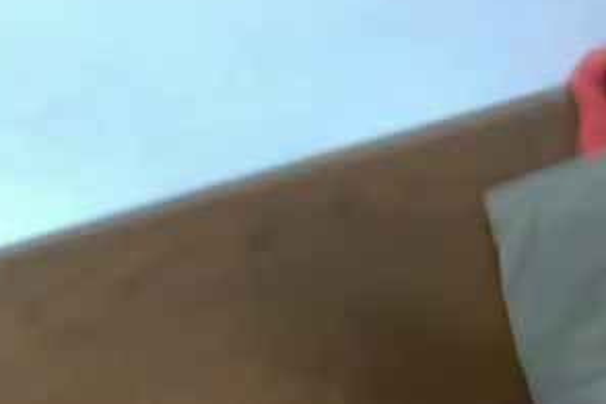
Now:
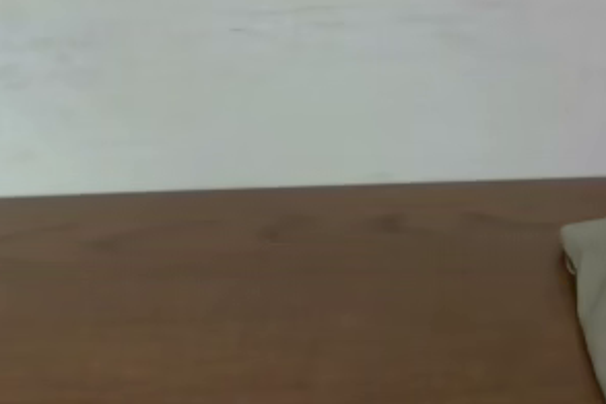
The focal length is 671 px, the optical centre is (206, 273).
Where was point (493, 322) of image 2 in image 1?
[443, 307]
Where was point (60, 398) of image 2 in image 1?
out of view
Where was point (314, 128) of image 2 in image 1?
[265, 132]
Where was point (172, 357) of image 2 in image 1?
[215, 399]
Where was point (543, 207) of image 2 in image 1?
[470, 155]
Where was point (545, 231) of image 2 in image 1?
[474, 188]
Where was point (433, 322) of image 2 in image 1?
[399, 317]
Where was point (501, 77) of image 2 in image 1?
[417, 54]
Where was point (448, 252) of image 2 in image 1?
[399, 232]
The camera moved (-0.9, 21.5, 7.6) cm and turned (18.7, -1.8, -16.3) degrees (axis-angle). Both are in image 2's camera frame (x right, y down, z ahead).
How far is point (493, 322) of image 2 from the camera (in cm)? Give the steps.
Same point in image 1: (443, 307)
Lens distortion: small
Without the rotation = (443, 307) rotated by (-18.7, 1.8, 16.3) degrees = (436, 616)
Shift in y = 616 − 322 = 294 px
Pixels from centre = 616 − 273 = 343 px
Depth = (focal length × move down − pixels from centre × move ahead) / shift = (671 × 21.5 − 343 × 7.6) / 294 = (14426.5 − 2606.8) / 294 = 11819.7 / 294 = 40.2 cm
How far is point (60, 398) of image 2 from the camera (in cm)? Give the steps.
Same point in image 1: out of view, so can't triangulate
Estimated depth ≈ 37.7 cm
